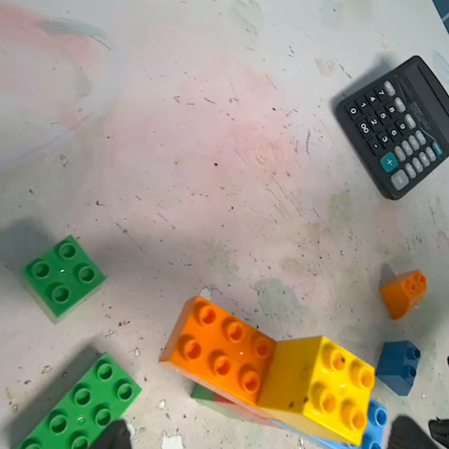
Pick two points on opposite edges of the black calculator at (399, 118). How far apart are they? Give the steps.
Actual size ~ 11.6 cm
Edges: (376, 80), (431, 171)
Size in pixels = sqrt((431 - 376)**2 + (171 - 80)**2) = 106 px
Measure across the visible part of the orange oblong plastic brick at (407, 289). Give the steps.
Actual size ~ 4.3 cm
Edges: (386, 305), (425, 277)
Size in pixels = sqrt((425 - 386)**2 + (305 - 277)**2) = 48 px
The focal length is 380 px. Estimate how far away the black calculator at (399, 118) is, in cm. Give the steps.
Distance = focal length * actual size / size in pixels = 380 * 11.6 / 106 = 41.6 cm
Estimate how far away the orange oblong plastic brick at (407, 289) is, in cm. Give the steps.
Distance = focal length * actual size / size in pixels = 380 * 4.3 / 48 = 34.0 cm
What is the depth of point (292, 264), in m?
0.334
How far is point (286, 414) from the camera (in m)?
0.163
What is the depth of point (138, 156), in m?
0.297
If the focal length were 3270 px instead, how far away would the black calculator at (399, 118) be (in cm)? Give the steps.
Distance = focal length * actual size / size in pixels = 3270 * 11.6 / 106 = 357.8 cm
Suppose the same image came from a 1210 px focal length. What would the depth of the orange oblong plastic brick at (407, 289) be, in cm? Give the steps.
Distance = focal length * actual size / size in pixels = 1210 * 4.3 / 48 = 108.4 cm
